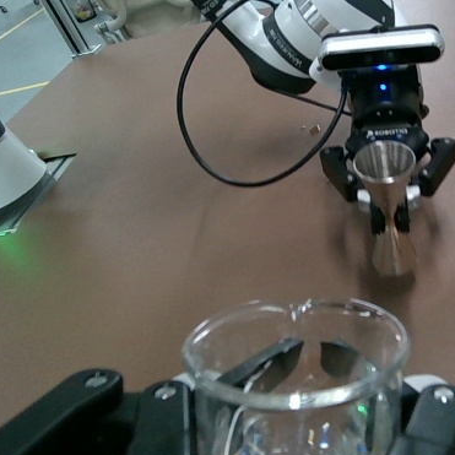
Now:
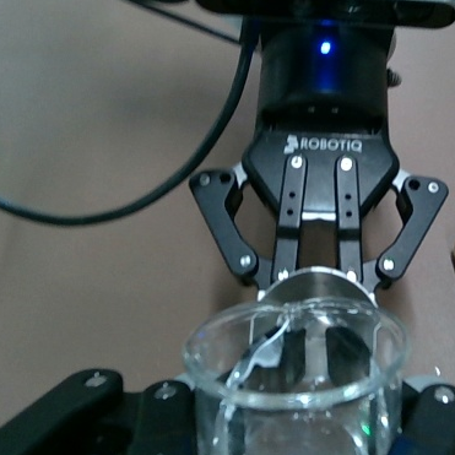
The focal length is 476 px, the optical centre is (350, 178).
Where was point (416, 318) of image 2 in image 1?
out of view
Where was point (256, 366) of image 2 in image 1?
moved
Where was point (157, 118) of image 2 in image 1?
[245, 258]
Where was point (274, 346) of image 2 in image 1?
moved
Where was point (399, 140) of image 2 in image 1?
[446, 268]
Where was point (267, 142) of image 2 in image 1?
moved
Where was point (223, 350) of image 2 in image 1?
moved
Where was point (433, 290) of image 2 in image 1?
out of view
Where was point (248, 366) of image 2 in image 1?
moved
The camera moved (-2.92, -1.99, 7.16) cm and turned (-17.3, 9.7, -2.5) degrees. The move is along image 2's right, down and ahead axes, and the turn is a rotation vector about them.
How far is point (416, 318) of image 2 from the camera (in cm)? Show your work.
In image 1: out of view, so can't triangulate
Depth ≈ 31.8 cm
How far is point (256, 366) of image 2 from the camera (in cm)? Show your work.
In image 1: it moved, so can't triangulate
Depth ≈ 12.1 cm
